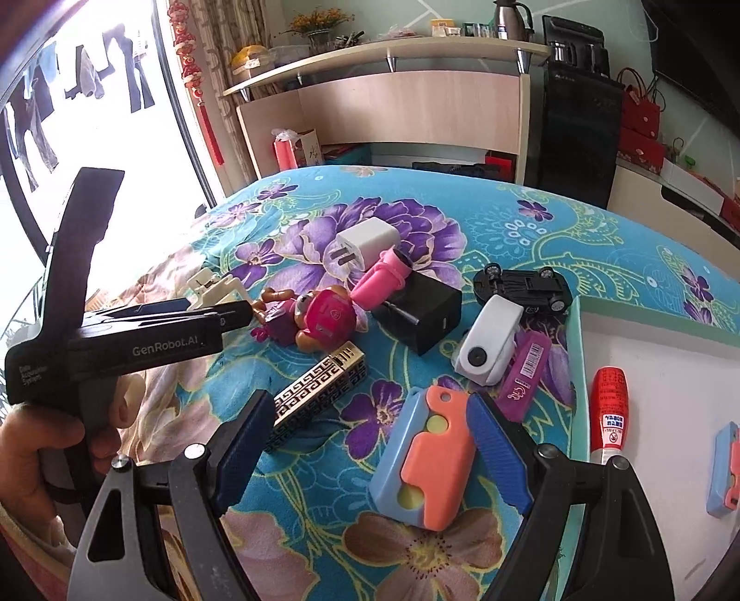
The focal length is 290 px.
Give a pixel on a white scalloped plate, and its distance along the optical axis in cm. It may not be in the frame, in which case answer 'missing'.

missing

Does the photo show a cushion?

no

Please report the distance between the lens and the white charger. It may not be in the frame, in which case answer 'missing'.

I'd estimate 22.8 centimetres.

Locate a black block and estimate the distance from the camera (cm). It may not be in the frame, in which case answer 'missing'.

(419,314), 16.1 centimetres

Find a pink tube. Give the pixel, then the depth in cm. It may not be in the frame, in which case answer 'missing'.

(384,277), 16.4 centimetres

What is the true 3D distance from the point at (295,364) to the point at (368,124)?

Around 152.2 centimetres.

